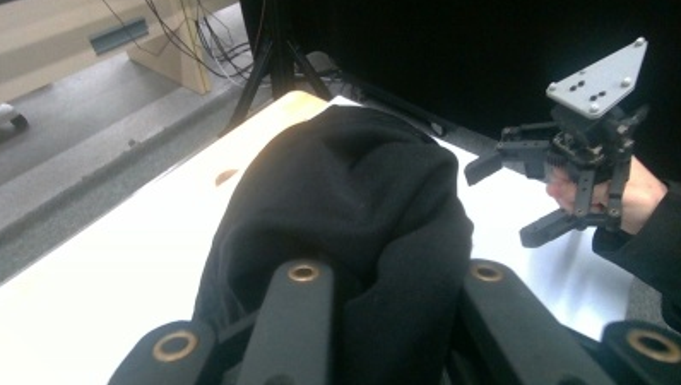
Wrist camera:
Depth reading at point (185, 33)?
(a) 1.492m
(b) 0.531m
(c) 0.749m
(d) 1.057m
a
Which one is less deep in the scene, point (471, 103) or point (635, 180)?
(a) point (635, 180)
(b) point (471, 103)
a
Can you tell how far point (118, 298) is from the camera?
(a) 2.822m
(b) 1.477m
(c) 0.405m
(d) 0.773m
c
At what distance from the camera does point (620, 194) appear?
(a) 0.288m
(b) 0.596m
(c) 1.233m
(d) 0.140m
a
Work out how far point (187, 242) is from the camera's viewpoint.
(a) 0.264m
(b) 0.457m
b
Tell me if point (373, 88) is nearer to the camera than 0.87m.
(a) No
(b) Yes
a
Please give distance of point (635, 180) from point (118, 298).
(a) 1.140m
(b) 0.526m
b
